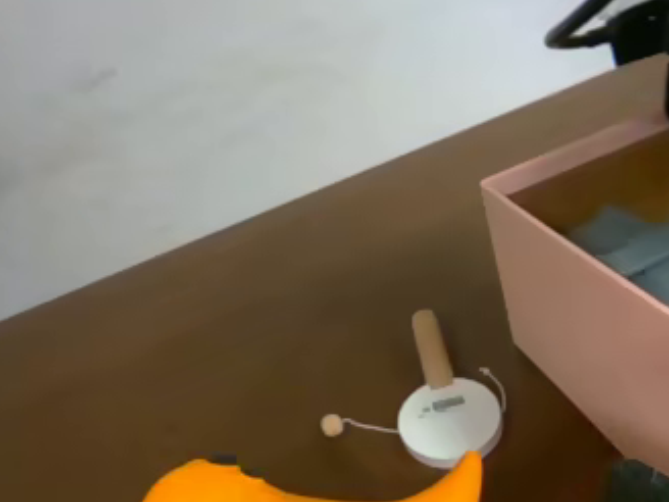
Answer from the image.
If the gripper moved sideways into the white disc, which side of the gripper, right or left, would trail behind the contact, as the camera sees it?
Left.
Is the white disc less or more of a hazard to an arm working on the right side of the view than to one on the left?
More.
